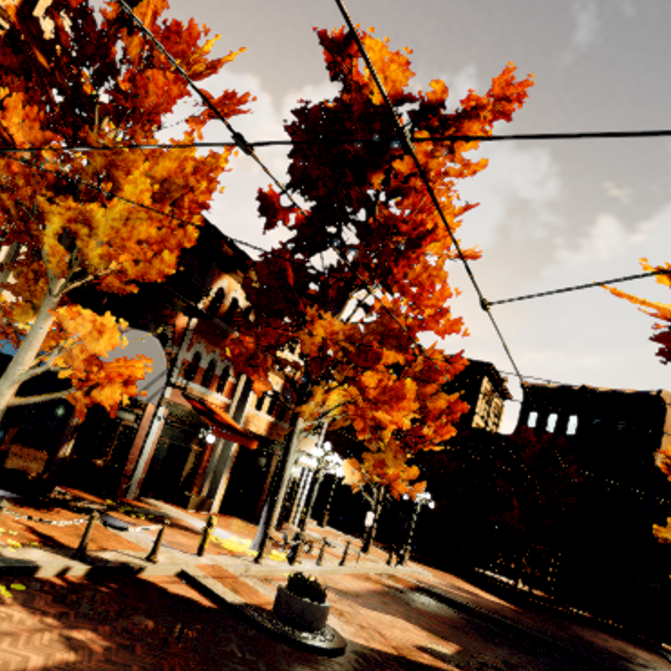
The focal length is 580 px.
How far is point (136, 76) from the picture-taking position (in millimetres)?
9127

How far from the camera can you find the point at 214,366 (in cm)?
2139

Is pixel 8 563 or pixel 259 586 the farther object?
pixel 259 586

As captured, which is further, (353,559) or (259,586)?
(353,559)

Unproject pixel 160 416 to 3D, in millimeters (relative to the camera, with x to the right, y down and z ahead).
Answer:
(-5949, 2683, 18720)

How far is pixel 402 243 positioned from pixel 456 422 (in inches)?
1315

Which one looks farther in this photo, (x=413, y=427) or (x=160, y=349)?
(x=413, y=427)

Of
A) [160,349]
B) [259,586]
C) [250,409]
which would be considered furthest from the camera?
[250,409]

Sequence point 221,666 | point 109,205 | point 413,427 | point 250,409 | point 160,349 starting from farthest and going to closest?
point 413,427 > point 250,409 > point 160,349 > point 109,205 > point 221,666

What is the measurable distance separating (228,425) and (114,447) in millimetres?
4214

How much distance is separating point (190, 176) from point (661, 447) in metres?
39.0

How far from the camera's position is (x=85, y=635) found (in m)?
7.23

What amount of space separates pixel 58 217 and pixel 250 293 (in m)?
9.30

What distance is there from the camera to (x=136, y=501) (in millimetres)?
18097

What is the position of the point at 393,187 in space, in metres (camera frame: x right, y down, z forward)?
(1.60, -4.55, 17.87)

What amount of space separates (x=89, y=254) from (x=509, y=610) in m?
24.8

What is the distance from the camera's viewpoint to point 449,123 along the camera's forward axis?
1926cm

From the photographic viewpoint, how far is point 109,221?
8779 mm

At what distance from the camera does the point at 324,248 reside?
21.0 meters

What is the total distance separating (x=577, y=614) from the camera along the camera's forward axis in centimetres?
3690

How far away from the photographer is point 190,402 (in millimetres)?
19582

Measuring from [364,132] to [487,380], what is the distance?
35.9m

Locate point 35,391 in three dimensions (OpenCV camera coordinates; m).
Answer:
(-7.40, 1.36, 13.26)
